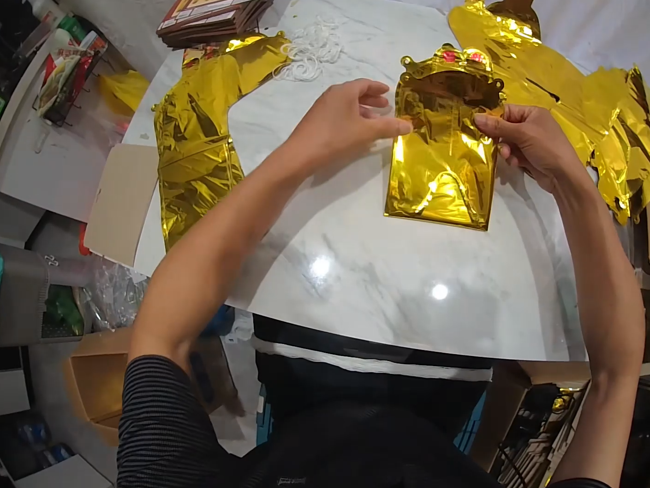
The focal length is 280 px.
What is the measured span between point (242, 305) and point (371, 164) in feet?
0.777

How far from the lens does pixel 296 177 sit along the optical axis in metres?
0.253

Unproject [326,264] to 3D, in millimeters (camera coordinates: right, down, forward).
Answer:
(1, 23, 331)

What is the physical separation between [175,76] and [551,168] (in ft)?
2.014

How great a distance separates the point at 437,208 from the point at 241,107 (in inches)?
12.42

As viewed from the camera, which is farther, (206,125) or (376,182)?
(206,125)

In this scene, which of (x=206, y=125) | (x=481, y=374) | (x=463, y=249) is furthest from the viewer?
(x=481, y=374)

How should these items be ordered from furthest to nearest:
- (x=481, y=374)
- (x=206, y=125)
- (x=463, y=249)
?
(x=481, y=374), (x=206, y=125), (x=463, y=249)

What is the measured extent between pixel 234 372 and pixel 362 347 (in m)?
0.665

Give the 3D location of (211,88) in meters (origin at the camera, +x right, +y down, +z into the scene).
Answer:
(-0.194, -0.255, 0.394)

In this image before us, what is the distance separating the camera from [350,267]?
326mm

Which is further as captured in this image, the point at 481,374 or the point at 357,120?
the point at 481,374

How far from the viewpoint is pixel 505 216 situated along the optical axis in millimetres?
314

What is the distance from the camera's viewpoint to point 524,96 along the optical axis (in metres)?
0.328

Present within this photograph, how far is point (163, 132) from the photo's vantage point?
1.296ft

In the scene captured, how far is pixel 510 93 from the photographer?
330 mm

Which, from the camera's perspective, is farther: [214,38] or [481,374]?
[481,374]

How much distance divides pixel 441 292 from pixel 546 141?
0.685 feet

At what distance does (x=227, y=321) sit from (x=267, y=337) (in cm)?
54.6

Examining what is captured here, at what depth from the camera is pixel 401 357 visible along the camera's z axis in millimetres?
459

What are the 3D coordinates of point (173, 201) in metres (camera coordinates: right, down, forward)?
(-0.221, -0.060, 0.367)

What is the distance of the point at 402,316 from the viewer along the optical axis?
30.8 centimetres

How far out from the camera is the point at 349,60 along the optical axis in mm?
376
